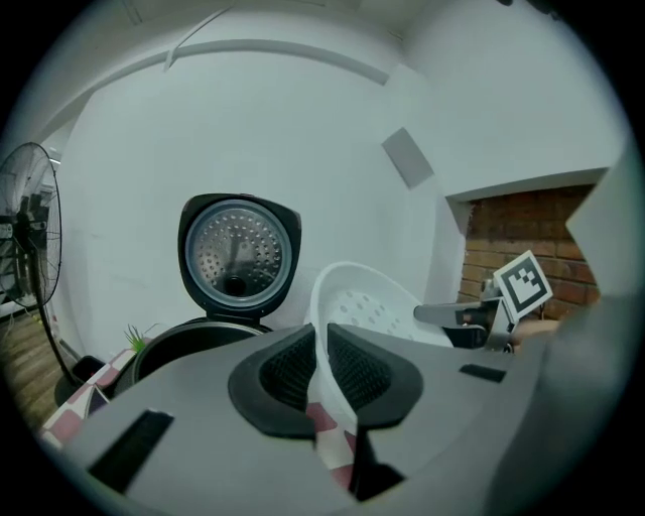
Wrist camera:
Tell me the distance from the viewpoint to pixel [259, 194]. Maybe 18.4 inches.
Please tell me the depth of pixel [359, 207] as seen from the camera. 21.9 inches or so.
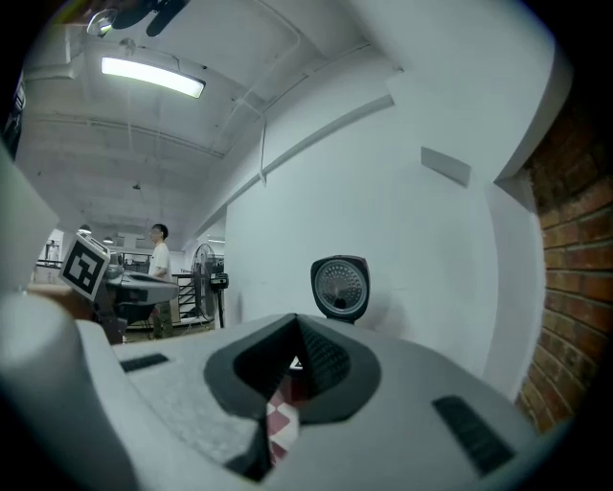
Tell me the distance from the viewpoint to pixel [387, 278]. Maybe 24.0 inches.
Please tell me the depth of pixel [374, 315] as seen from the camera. 24.6 inches or so.
